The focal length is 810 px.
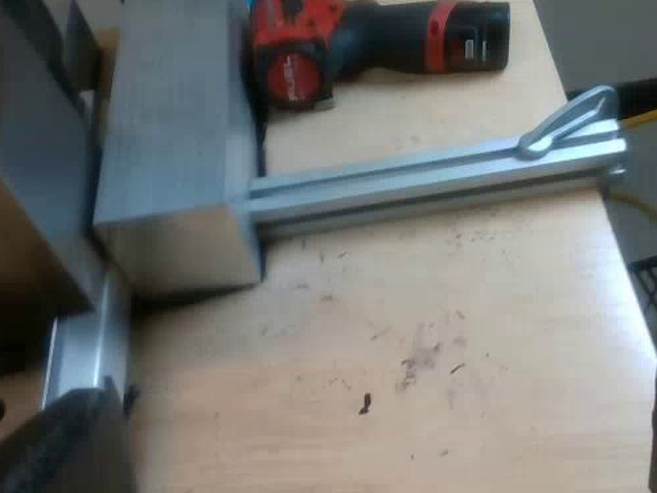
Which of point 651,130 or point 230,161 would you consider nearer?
point 230,161

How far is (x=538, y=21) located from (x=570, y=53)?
0.712m

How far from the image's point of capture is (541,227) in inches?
19.74

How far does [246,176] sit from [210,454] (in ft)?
0.579

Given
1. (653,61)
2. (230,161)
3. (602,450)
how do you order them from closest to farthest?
(602,450)
(230,161)
(653,61)

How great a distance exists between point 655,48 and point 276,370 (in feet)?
3.491

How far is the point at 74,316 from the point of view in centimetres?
45.6

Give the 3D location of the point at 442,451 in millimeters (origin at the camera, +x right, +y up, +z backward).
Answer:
(60, -109, -423)

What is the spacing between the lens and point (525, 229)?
1.649 feet

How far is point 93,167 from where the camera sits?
49.8cm

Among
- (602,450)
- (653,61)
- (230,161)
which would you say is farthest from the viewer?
(653,61)

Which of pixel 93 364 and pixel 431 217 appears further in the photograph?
pixel 431 217

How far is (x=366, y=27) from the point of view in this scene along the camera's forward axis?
1.943ft

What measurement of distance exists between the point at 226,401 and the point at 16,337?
11.8 centimetres

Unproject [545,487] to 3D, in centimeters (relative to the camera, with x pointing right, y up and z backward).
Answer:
(10.9, -12.2, -40.1)

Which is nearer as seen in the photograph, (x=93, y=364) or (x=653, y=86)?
(x=93, y=364)

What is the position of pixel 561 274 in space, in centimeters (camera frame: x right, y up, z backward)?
(14.0, -1.7, -47.8)

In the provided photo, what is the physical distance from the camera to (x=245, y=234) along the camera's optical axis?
1.611ft

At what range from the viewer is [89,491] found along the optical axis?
94 millimetres

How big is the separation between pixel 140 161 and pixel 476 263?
0.691ft

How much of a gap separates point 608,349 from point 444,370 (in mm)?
92

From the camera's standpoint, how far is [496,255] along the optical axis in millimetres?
495

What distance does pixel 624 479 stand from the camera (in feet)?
1.299
